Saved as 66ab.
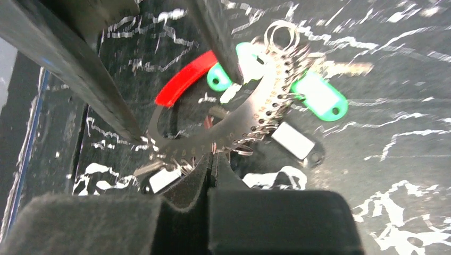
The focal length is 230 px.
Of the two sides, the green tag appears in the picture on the right.
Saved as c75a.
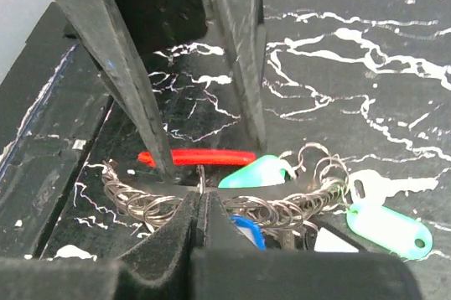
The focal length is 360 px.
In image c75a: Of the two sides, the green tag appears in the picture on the right.
